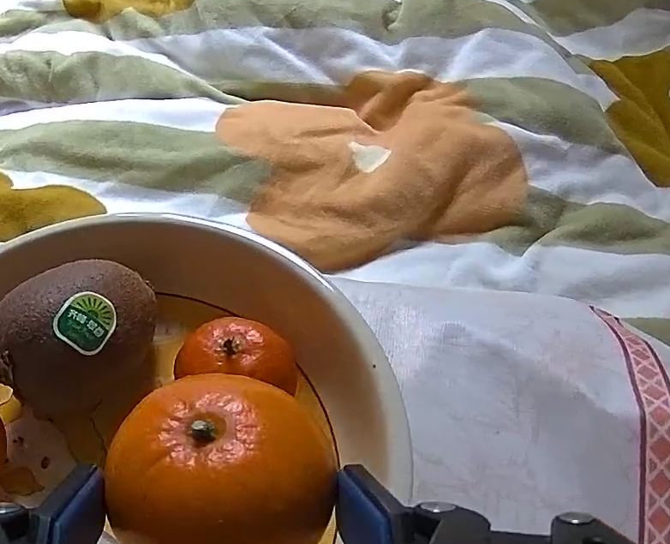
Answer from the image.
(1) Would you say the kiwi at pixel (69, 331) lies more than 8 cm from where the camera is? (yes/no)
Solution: Yes
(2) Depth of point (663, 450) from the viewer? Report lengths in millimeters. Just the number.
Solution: 198
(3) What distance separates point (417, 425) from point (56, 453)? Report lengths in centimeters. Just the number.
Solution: 12.5
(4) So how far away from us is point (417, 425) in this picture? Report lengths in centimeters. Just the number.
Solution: 21.4
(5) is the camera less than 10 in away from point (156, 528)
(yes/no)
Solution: Yes
